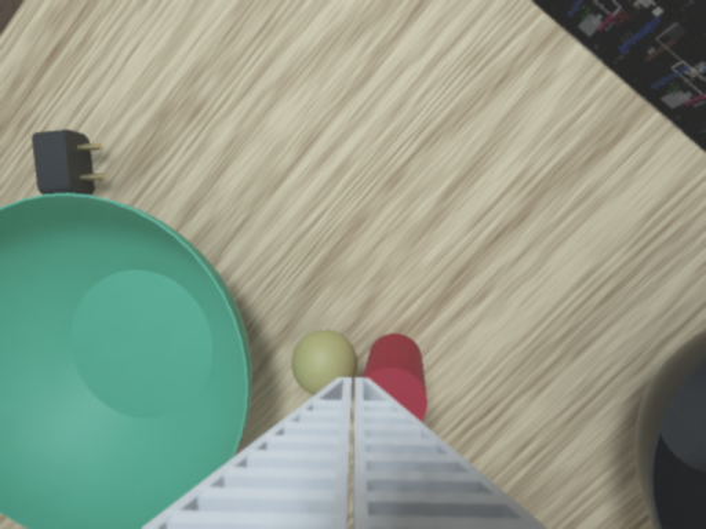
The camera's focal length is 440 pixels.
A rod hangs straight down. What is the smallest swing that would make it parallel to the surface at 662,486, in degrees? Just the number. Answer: 36
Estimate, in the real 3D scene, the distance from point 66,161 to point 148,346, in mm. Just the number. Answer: 128
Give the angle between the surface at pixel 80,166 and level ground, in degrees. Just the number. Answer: 90
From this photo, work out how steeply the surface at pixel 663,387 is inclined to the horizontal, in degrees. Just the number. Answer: 77
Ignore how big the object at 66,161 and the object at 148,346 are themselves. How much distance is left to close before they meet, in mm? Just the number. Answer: 24
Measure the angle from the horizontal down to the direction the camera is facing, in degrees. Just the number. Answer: 81
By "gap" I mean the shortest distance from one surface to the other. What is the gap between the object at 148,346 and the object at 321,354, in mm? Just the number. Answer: 24
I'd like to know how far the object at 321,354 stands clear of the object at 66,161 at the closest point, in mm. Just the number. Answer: 164
